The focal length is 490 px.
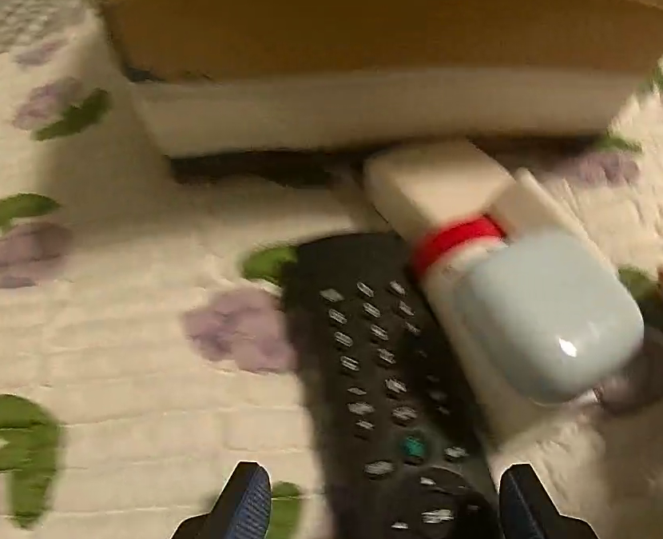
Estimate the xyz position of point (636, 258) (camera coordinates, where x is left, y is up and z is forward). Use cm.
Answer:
(-12.4, 0.9, 17.5)

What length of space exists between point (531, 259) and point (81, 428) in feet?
0.473

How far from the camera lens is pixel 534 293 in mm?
119

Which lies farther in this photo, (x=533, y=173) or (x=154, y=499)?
(x=533, y=173)

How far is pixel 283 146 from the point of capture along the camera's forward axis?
19.8 centimetres

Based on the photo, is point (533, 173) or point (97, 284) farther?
point (533, 173)

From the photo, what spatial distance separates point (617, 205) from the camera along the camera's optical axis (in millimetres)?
194

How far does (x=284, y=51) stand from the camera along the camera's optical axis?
15.3cm

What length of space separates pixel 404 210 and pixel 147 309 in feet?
0.338

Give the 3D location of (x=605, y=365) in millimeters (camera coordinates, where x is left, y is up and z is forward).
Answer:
(-70, -23, 110)

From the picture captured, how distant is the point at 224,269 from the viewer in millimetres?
186

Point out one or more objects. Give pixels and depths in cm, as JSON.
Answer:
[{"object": "bed", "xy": [1, 297], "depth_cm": 17.2}, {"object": "pale blue case", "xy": [549, 321], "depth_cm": 11.4}, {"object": "red cap", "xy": [452, 237], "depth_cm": 16.3}, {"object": "black remote", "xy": [401, 441], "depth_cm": 12.8}]

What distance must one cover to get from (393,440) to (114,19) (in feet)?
0.502

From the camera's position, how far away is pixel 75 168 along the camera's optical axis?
0.220 m

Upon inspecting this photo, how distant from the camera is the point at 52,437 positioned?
0.434 ft

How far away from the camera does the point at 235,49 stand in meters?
0.149

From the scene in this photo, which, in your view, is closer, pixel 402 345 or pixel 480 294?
pixel 480 294

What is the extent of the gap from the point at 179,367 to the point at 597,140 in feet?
0.728
